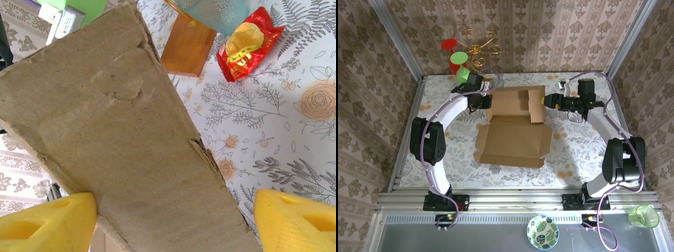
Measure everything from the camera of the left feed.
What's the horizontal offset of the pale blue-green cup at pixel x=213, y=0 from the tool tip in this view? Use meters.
0.058 to the right
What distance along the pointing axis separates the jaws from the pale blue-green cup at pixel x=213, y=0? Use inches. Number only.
11.2
